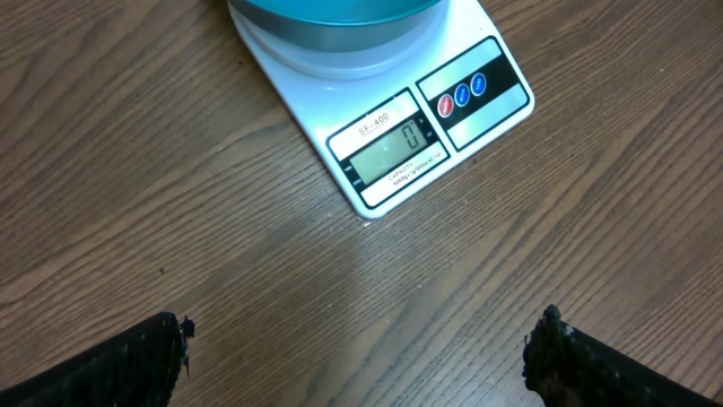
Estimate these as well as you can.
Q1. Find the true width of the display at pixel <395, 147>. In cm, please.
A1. 2.1

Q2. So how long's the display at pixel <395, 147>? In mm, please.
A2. 52

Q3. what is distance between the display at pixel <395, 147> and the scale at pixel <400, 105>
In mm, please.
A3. 28

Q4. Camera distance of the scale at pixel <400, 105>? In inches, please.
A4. 9.7

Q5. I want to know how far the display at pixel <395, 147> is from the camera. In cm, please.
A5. 24.7

